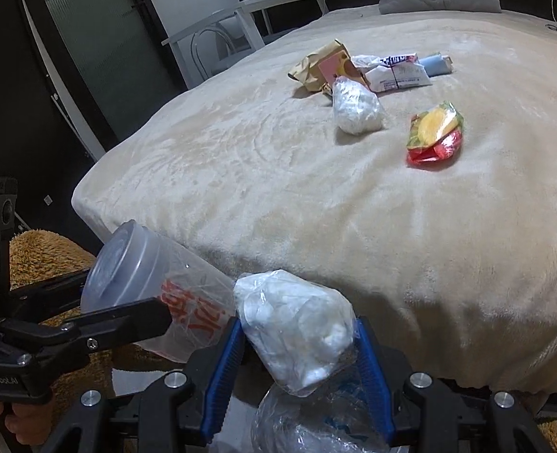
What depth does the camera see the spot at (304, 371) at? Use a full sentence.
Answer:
The spot at (304, 371) appears at a camera distance of 3.5 inches.
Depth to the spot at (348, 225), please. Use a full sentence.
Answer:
The camera is separated from the spot at (348, 225) by 8.1 inches.
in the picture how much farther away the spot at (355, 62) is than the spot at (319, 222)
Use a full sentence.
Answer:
Along the optical axis, the spot at (355, 62) is offset behind the spot at (319, 222) by 2.6 inches.
